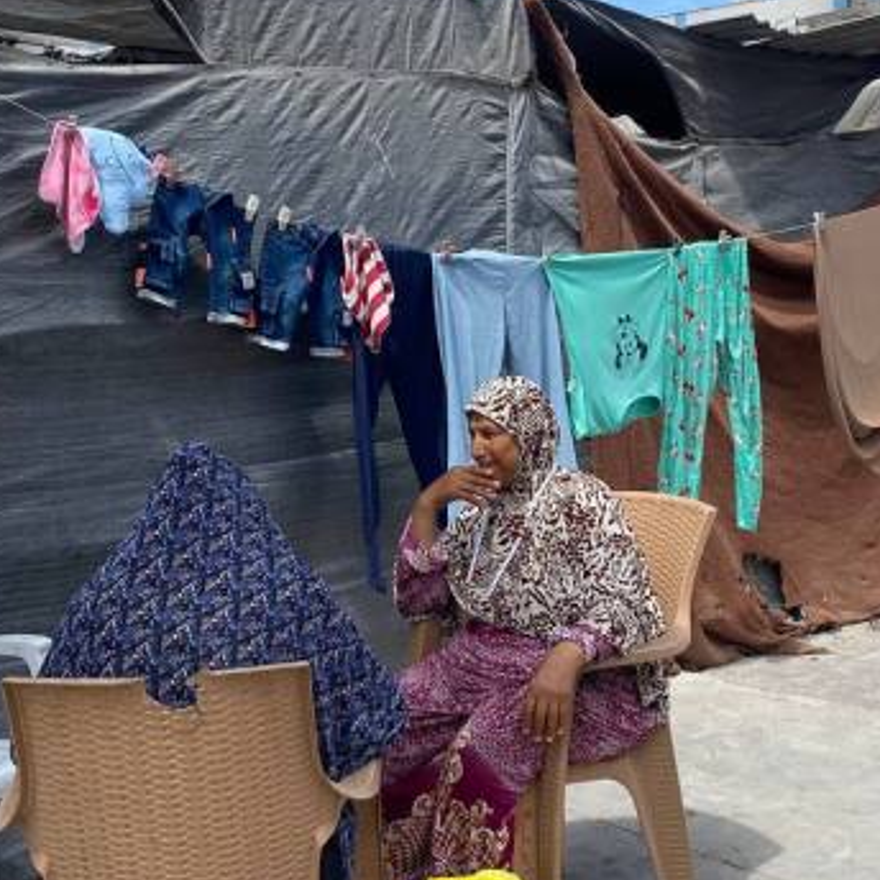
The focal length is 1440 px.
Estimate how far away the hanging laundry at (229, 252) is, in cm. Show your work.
Edge pixels: (227, 194), (226, 325)
Physical span ~ 39.4 cm
Span in the image = sqrt((227 - 226)**2 + (325 - 194)**2) = 131 px
Depth = focal length * physical span / span in the image = 1440 * 39.4 / 131 = 433.1 cm
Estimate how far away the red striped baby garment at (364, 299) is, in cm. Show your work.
Edge pixels: (367, 235), (367, 347)
Physical span ~ 35.8 cm
Span in the image = 347 - 235 = 112 px
Depth = focal length * physical span / span in the image = 1440 * 35.8 / 112 = 460.3 cm
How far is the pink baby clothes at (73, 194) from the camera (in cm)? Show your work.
Edge pixels: (55, 123), (80, 251)
Physical span ~ 35.5 cm
Span in the image = sqrt((80 - 55)**2 + (251 - 123)**2) = 130 px
Depth = focal length * physical span / span in the image = 1440 * 35.5 / 130 = 393.2 cm
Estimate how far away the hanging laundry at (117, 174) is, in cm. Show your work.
Edge pixels: (93, 126), (118, 236)
Physical span ~ 31.0 cm
Span in the image = sqrt((118 - 93)**2 + (236 - 126)**2) = 113 px
Depth = focal length * physical span / span in the image = 1440 * 31.0 / 113 = 395.0 cm
